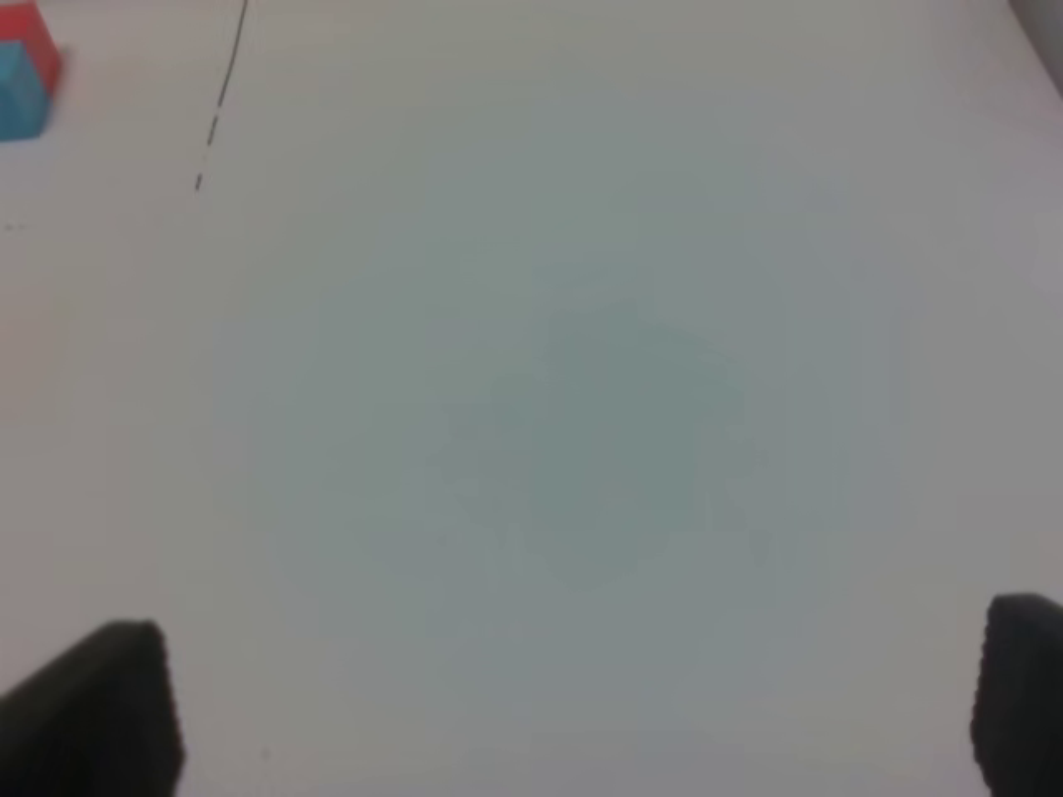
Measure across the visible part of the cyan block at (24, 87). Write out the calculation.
Physical span ≈ 5.2 cm
Edge pixels: (24, 48), (24, 138)
Span in pixels = 138 − 48 = 90 px
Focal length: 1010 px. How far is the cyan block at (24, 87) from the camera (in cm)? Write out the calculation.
Distance from the camera = focal length × physical span ÷ span in pixels = 1010 × 5.2 ÷ 90 = 58.4 cm
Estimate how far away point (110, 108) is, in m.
0.597
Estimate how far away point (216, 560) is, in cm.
41.2
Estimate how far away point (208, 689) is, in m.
0.379
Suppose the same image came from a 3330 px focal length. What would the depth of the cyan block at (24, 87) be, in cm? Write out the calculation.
Distance from the camera = focal length × physical span ÷ span in pixels = 3330 × 5.2 ÷ 90 = 192.4 cm
